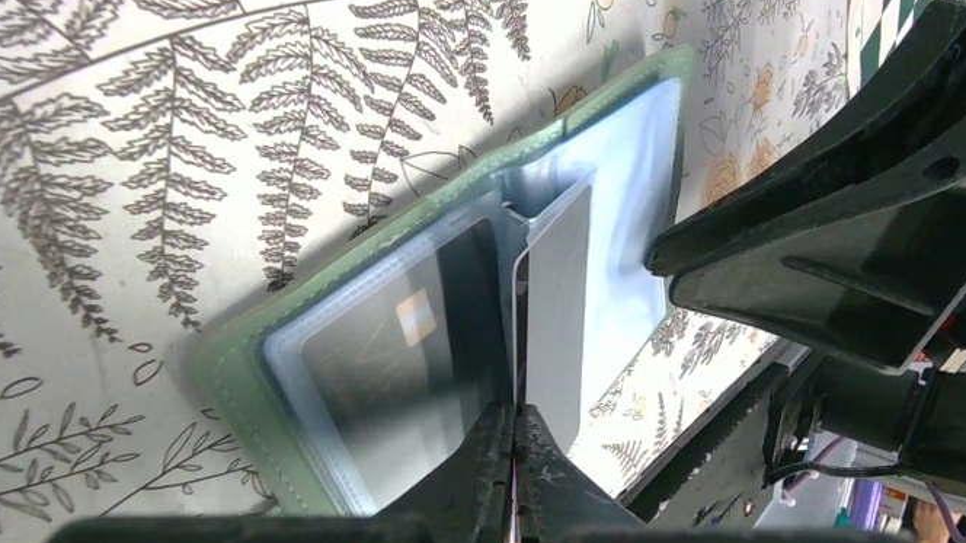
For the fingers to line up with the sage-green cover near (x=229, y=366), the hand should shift 5.0 cm to the left.
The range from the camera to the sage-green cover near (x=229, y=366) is 11.1 cm.
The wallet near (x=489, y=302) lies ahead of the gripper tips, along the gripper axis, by 2.3 cm.
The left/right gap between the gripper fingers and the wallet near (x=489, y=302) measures 0.6 cm to the left.
